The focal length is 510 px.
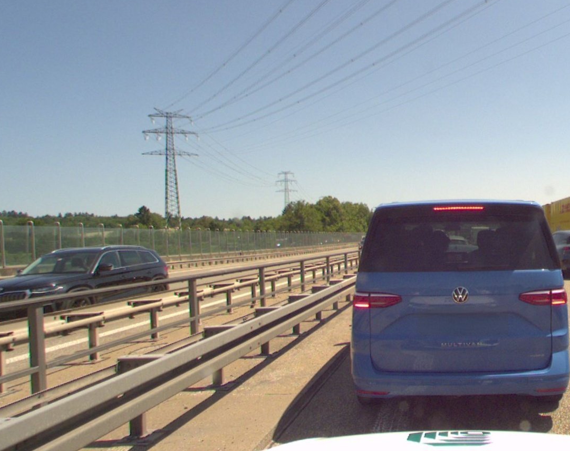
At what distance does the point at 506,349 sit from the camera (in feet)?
12.4

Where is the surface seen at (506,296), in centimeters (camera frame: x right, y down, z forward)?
(174, 56, 378)

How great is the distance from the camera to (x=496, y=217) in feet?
13.0

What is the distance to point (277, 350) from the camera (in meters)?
6.91

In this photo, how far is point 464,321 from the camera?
12.7ft

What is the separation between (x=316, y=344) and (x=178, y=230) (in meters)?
44.1

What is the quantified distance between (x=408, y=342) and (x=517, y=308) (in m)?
0.92

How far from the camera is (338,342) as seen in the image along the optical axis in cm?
715

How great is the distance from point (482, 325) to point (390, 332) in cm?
75

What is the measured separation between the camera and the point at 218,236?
190 ft

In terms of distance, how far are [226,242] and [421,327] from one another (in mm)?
55992

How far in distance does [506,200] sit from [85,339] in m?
8.15

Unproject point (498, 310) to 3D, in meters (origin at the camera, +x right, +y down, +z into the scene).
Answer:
(1.70, 0.68, 3.83)

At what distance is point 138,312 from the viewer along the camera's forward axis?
27.9 ft

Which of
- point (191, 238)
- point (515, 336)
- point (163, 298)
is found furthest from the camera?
point (191, 238)

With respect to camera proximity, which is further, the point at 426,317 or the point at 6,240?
the point at 6,240

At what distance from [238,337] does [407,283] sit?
181 centimetres

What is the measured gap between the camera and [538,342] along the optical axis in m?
3.71

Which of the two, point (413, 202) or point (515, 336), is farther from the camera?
point (413, 202)

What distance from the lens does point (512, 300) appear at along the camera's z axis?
3.75 meters

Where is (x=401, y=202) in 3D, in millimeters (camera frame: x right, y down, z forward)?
(1085, -215, 4684)

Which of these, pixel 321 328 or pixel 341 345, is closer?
pixel 341 345

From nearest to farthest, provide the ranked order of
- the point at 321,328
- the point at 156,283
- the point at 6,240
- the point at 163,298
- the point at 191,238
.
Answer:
the point at 156,283 < the point at 321,328 < the point at 163,298 < the point at 6,240 < the point at 191,238
